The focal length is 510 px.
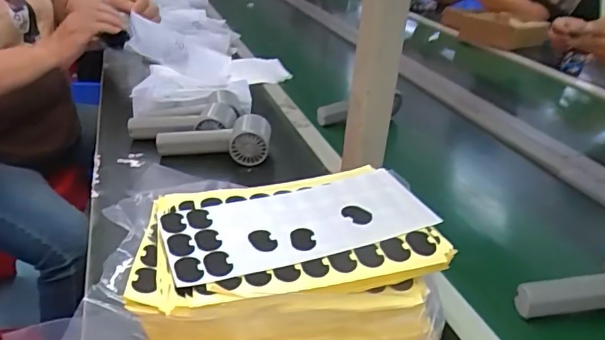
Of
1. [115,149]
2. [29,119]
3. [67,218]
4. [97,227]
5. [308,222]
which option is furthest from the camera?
[29,119]

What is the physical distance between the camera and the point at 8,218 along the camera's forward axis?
96.2 cm

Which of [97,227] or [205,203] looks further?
[97,227]

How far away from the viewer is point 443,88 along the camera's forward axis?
109.9cm

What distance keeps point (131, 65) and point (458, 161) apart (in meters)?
0.736

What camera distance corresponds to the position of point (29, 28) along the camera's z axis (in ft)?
3.452

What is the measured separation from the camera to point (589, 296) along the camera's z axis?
1.555ft

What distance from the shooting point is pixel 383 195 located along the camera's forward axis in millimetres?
467

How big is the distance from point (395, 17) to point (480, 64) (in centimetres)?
122.2

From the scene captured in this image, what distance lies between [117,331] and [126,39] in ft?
2.211

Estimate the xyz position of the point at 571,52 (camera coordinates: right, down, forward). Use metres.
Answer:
(0.746, -0.324, 1.415)

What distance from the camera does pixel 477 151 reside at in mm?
901

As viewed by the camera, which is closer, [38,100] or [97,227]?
[97,227]

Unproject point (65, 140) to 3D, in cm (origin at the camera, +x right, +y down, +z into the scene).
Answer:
(-52.1, -6.5, 112.3)

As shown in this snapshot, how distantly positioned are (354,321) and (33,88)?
955mm

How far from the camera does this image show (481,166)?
2.910 feet

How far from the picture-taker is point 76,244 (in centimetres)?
96.8

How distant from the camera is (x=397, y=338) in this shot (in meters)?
0.406

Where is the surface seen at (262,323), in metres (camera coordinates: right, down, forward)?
(-0.030, 0.113, 0.377)

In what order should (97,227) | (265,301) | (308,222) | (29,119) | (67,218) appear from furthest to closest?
(29,119)
(67,218)
(97,227)
(308,222)
(265,301)

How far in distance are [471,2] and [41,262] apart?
215.0 centimetres

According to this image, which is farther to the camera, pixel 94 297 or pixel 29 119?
pixel 29 119

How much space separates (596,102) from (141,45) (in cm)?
121.1
